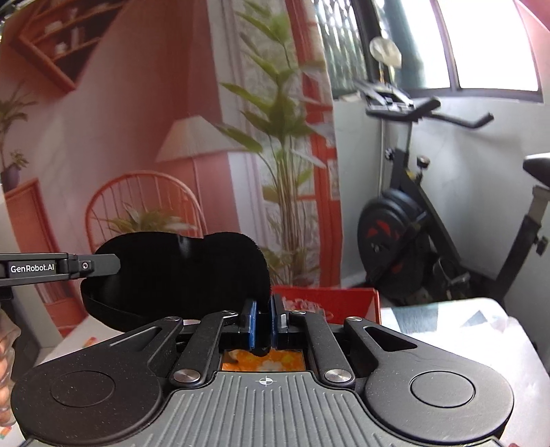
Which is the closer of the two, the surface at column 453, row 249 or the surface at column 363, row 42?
the surface at column 453, row 249
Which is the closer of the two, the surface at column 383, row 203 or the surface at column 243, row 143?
the surface at column 243, row 143
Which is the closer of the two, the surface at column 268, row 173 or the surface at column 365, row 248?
the surface at column 268, row 173
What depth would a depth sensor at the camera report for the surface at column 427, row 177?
around 1032 mm
